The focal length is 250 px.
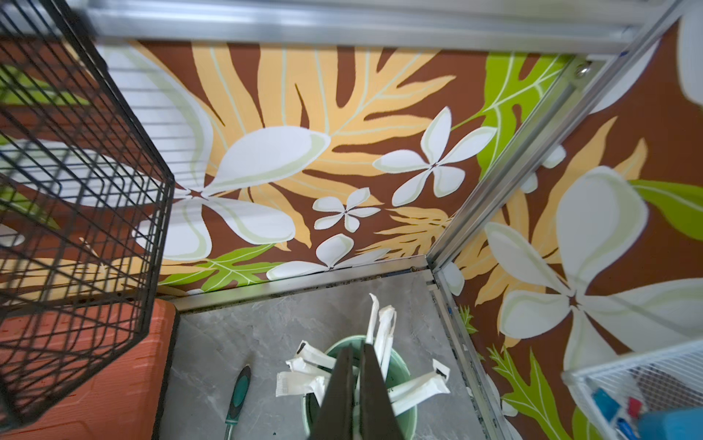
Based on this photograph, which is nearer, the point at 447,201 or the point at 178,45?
the point at 178,45

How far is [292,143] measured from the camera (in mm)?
233

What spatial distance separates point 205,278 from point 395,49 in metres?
0.40

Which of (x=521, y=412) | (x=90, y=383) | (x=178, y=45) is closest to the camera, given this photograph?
(x=178, y=45)

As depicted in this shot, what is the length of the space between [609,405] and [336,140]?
272 mm

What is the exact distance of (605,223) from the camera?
0.24 metres

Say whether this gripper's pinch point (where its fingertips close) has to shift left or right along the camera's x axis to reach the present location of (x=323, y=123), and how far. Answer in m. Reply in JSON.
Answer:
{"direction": "left", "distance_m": 0.025}

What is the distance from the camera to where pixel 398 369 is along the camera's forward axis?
10.46 inches

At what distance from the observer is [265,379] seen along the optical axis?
14.04 inches

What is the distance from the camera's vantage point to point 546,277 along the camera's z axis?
30.9 centimetres

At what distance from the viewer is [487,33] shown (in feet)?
0.55

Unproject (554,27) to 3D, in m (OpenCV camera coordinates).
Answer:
(0.147, -0.129, 0.177)

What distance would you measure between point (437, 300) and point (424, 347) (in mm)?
96

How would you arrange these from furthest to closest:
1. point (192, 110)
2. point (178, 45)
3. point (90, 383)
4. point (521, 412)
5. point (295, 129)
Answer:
1. point (521, 412)
2. point (90, 383)
3. point (295, 129)
4. point (192, 110)
5. point (178, 45)

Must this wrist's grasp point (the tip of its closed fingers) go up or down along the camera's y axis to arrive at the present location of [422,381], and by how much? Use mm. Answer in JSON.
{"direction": "down", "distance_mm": 85}

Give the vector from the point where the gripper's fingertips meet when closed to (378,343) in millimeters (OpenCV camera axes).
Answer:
(27, 60, 140)

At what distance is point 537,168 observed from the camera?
305 millimetres

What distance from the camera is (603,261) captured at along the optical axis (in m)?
0.25

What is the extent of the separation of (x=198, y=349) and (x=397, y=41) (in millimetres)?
437

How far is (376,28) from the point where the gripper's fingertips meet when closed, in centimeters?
16.5

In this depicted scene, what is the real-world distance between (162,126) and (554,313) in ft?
1.48

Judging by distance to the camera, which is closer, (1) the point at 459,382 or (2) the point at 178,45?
(2) the point at 178,45

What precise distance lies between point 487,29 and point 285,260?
0.36 metres

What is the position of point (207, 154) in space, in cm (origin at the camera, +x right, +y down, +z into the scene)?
(-12.9, -5.4, 22.2)

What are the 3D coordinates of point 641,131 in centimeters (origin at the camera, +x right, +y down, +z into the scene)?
(25.2, -7.1, 21.3)

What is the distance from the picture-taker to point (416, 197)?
0.35 meters

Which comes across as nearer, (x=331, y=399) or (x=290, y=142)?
(x=331, y=399)
